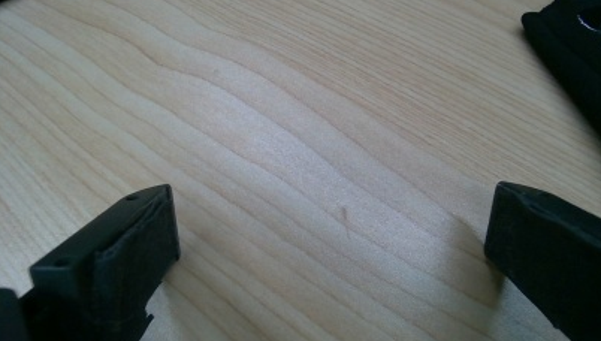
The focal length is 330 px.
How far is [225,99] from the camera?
0.405 feet

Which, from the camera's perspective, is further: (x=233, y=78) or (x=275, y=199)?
(x=233, y=78)

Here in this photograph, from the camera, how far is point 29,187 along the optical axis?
10.7 centimetres

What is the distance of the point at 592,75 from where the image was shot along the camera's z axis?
11.5cm

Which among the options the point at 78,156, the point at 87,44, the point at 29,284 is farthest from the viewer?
the point at 87,44

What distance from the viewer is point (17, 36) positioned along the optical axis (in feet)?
0.457

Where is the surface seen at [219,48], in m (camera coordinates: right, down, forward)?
(-0.034, -0.051, 0.136)

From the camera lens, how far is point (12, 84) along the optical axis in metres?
0.127

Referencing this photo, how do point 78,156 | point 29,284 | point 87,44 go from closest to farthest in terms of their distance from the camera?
point 29,284 < point 78,156 < point 87,44

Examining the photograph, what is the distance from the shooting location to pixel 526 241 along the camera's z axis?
0.234 ft

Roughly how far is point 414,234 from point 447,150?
1.34 inches

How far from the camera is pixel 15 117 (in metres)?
0.120

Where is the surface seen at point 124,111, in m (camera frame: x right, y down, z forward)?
(-0.065, -0.022, 0.121)

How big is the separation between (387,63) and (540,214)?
8.5cm

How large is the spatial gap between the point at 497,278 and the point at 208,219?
87 millimetres

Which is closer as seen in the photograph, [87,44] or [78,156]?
[78,156]

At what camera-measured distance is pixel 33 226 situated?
0.101 metres

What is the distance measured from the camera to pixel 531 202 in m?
0.070

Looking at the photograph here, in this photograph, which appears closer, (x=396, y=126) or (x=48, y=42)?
(x=396, y=126)

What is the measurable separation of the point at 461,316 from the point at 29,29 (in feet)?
0.652

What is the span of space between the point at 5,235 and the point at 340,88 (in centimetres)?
12.0

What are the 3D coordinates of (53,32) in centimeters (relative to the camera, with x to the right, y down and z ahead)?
(-10.7, -6.0, 14.1)
